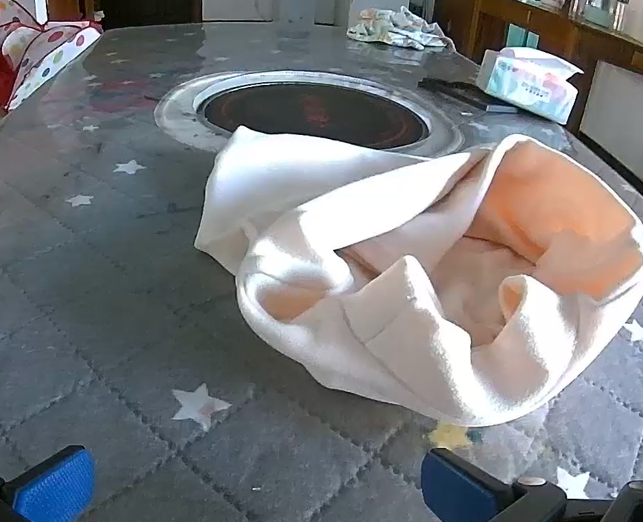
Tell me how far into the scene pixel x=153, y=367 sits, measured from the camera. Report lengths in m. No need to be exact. 0.21
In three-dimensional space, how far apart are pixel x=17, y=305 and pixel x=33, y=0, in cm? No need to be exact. 364
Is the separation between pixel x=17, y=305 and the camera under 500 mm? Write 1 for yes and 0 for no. 1
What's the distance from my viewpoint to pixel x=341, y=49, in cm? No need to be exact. 80
